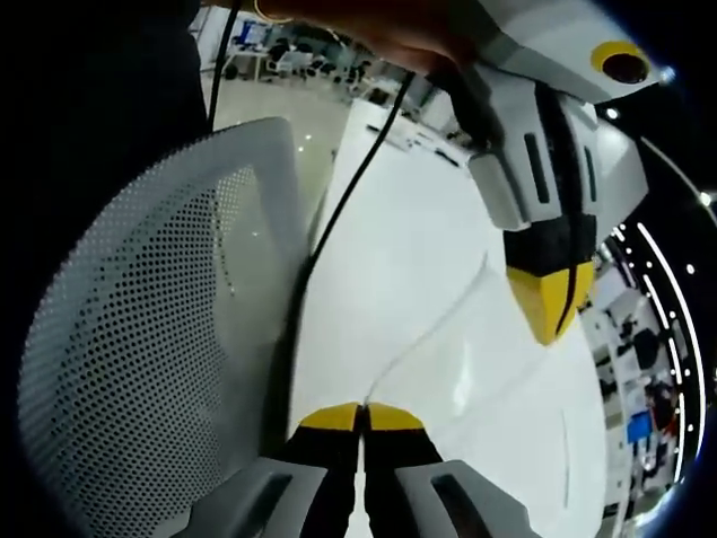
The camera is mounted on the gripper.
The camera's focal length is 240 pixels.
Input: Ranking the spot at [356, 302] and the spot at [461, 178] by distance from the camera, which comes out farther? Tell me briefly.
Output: Probably the spot at [461, 178].
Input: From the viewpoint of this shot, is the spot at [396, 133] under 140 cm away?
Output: Yes.
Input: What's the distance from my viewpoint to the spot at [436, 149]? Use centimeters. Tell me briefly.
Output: Depth: 105.0 cm.
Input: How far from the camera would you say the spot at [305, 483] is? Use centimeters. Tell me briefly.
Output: It's roughly 4.0 cm from the lens.
